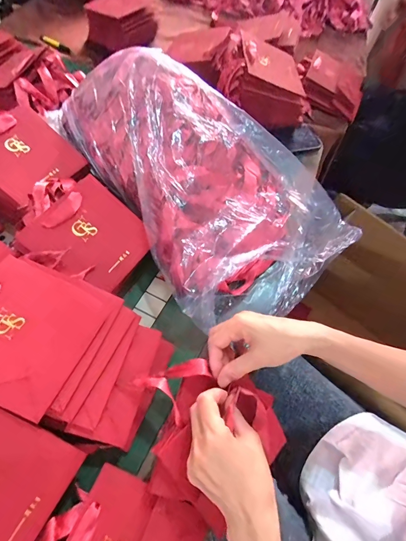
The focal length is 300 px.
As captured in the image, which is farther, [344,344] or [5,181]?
[5,181]

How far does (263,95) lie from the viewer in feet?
1.907

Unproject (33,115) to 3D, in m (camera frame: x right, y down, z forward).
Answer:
(-0.288, -0.264, 0.509)

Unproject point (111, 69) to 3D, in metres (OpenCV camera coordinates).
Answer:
(-0.155, -0.340, 0.507)

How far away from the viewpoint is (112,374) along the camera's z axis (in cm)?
36.3

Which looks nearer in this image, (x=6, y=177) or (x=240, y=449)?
(x=240, y=449)

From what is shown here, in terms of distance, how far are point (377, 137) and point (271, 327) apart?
2.182ft

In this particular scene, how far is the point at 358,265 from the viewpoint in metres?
0.827

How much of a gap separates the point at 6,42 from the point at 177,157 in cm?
61.6

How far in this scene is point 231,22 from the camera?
2.918 feet

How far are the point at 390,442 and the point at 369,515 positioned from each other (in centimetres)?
13.1

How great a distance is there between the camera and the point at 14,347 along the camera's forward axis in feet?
1.081

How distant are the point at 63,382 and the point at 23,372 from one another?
4.2 cm

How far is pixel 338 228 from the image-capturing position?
0.516 metres

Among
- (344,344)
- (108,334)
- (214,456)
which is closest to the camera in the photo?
(214,456)

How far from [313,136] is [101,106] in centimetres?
43.4

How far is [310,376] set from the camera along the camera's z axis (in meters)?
0.510

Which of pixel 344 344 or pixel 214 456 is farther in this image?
pixel 344 344

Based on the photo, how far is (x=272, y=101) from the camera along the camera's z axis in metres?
0.592

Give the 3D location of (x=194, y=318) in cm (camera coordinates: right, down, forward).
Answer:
(-1.2, 6.9, 42.6)

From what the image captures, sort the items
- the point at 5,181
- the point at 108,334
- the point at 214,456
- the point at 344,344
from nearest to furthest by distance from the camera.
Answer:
the point at 214,456 < the point at 344,344 < the point at 108,334 < the point at 5,181

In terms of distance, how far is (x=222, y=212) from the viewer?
46.1 cm

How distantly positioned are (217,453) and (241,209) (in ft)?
1.082
